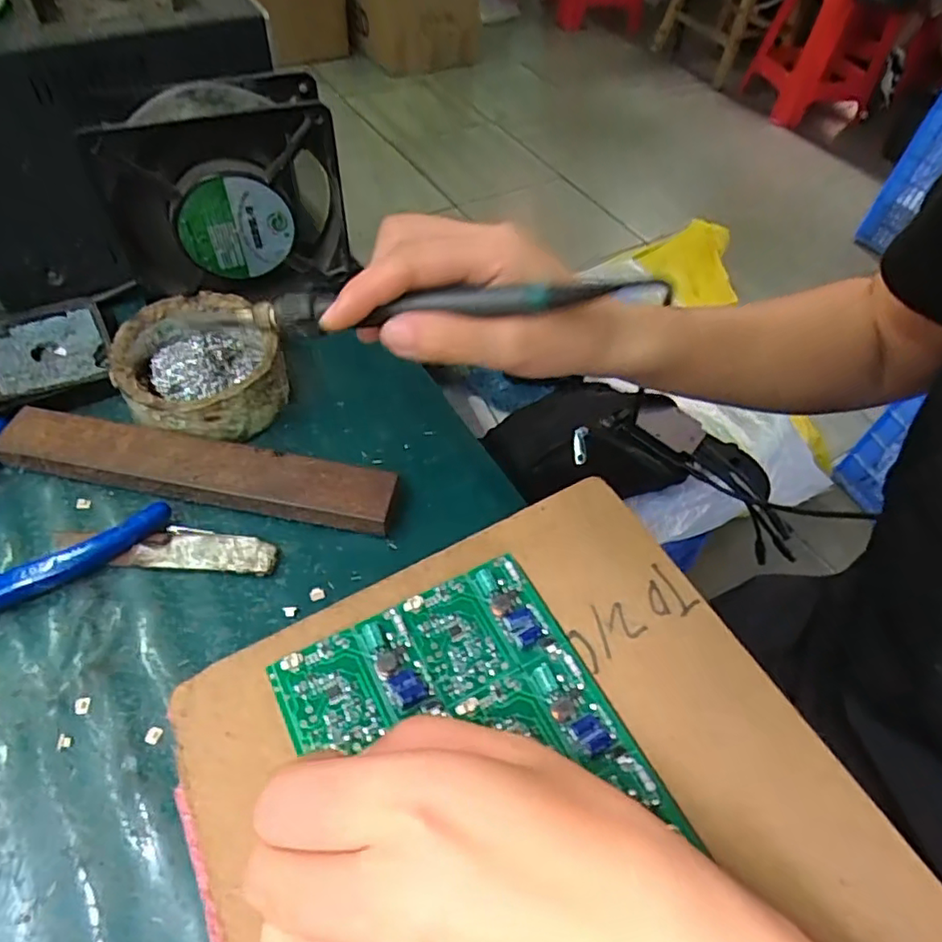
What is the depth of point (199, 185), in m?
0.318
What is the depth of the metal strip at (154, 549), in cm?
29.1
